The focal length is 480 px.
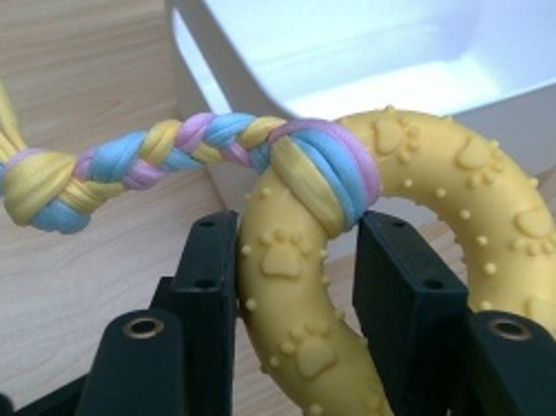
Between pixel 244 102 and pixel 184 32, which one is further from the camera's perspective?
pixel 184 32

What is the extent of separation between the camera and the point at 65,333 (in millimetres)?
258

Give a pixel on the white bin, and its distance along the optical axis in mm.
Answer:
(402, 36), 402 mm

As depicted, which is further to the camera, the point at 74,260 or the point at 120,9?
the point at 120,9

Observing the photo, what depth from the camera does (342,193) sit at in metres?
0.082

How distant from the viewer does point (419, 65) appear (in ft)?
1.295

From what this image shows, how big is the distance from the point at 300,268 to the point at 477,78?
368 mm

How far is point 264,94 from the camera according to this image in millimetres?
167

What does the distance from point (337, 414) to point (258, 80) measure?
0.390ft

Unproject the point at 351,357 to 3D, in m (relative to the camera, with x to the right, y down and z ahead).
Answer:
(0.012, 0.025, 0.081)

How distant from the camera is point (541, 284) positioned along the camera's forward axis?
8.3 centimetres

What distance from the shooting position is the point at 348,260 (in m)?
0.307

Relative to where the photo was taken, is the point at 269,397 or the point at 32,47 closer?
the point at 269,397

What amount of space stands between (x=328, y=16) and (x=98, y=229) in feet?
0.750

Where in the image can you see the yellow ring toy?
[446,180]

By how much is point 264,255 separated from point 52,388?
218 millimetres

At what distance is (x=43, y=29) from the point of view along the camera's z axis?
367 mm

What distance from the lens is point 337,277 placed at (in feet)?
0.981

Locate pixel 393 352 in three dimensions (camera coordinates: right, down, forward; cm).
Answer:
(1.8, 2.3, 7.7)
